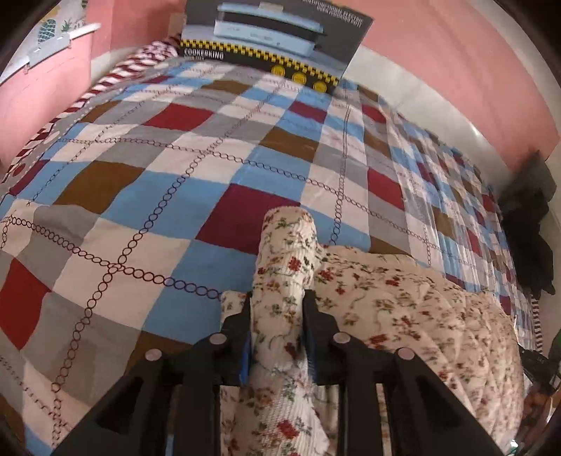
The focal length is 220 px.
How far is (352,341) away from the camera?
0.247 feet

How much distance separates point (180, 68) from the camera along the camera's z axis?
1.057ft

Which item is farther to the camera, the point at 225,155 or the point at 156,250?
the point at 225,155

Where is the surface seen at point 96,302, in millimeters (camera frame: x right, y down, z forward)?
(-125, 42, 106)

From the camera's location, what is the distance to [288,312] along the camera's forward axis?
10.1 cm

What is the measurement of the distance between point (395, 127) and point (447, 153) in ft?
1.105

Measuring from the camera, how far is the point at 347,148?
0.323 meters

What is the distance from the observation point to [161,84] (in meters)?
0.272

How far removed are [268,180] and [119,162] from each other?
16.4 cm

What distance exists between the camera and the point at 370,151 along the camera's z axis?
1.138ft

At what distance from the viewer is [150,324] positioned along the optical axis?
115 mm

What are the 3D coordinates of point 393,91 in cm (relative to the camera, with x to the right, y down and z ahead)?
(38.7, -49.4, 51.0)

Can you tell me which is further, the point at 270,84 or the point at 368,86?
the point at 368,86

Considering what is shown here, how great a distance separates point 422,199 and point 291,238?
0.335 metres

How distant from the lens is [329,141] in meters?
0.314

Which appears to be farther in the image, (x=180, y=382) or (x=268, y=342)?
(x=268, y=342)

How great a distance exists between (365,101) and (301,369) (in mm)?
640
